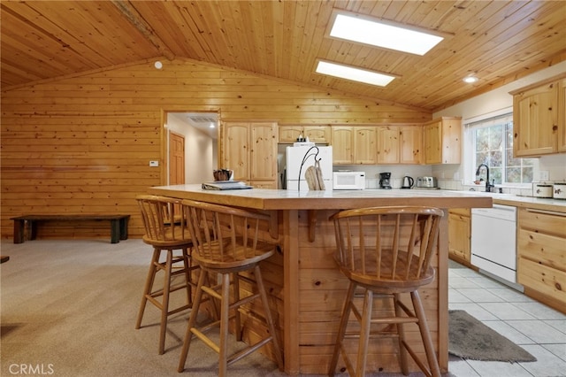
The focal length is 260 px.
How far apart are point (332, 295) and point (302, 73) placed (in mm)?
3857

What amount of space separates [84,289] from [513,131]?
4881 mm

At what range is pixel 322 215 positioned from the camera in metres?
1.48

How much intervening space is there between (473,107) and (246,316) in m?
4.30

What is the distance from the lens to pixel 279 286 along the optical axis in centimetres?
152

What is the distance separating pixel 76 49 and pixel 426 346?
564 centimetres

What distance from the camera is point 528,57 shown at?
109 inches

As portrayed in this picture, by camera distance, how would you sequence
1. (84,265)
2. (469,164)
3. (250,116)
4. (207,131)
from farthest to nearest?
(207,131) > (250,116) > (469,164) > (84,265)

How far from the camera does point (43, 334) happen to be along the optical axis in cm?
187

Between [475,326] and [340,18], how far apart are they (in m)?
2.99

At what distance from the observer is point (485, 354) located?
5.41 ft

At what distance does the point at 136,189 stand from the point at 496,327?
5284 millimetres

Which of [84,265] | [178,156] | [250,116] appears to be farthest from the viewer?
[178,156]

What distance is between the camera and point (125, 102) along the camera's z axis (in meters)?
4.80

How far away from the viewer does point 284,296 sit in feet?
4.77

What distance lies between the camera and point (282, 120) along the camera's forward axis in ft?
15.9

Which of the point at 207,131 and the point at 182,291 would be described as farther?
the point at 207,131

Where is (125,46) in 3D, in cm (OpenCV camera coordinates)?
(-256, -230, 422)

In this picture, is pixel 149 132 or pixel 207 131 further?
pixel 207 131

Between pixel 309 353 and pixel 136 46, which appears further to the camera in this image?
pixel 136 46

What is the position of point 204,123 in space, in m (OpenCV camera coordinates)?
(-2.03, -1.69, 6.76)

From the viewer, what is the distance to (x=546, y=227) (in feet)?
7.25

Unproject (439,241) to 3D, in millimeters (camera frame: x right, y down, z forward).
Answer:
(871, 293, 1451)
